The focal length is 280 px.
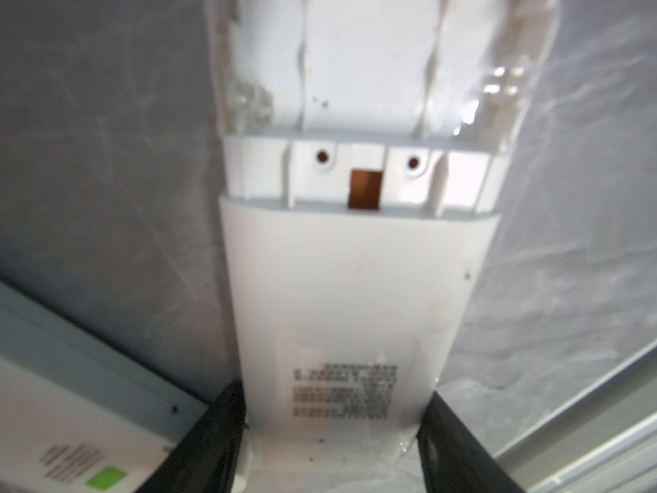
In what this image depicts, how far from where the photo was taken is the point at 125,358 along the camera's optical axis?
0.084 meters

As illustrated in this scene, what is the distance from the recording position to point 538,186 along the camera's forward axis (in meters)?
0.066

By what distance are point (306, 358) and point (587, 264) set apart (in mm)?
82

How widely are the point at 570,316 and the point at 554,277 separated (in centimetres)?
1.8

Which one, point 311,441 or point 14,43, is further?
point 311,441

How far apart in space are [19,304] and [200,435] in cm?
5.6

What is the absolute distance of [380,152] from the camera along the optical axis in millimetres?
50

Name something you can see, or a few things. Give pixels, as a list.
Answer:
- white plastic remote (354, 264)

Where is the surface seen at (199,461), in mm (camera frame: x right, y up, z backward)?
(-30, -47, -66)

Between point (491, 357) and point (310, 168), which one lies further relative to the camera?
point (491, 357)

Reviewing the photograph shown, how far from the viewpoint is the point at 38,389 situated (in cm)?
6.9

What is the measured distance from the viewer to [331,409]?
7.6cm

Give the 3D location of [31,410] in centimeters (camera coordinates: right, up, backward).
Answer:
(-7.7, -4.0, -7.2)

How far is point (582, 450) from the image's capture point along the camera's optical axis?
13.6 centimetres

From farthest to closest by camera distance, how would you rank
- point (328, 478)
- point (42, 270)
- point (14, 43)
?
point (328, 478) → point (42, 270) → point (14, 43)

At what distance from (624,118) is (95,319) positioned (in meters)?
0.141

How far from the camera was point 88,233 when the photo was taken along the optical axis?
2.64 inches

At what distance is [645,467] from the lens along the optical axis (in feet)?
0.458
